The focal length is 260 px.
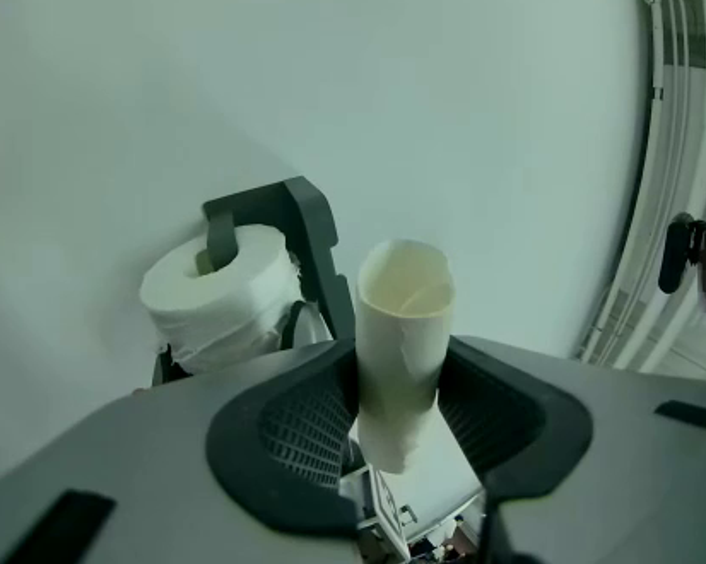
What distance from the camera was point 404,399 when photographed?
0.092 m

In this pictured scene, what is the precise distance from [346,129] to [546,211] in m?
0.450

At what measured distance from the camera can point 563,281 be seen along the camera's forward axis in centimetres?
63.0

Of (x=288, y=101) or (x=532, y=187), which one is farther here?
(x=532, y=187)

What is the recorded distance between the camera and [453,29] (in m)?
0.186

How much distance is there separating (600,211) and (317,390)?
3.182 feet

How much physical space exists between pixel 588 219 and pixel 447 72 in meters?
0.679

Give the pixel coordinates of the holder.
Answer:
(289, 235)

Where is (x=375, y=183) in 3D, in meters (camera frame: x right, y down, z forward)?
(0.022, -0.103, 0.257)

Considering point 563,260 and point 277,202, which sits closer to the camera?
point 277,202

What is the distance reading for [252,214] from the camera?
22.0 cm

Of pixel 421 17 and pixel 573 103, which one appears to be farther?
pixel 573 103

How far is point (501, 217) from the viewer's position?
36.9 centimetres

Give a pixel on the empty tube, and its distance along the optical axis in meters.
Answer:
(404, 340), 0.077 meters

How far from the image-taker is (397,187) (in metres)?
0.269

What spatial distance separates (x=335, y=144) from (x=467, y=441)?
0.782ft

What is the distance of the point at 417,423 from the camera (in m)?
0.103

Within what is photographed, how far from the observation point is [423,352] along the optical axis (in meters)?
0.080

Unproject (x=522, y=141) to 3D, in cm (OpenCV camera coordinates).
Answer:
(26.2, -21.0, 30.6)
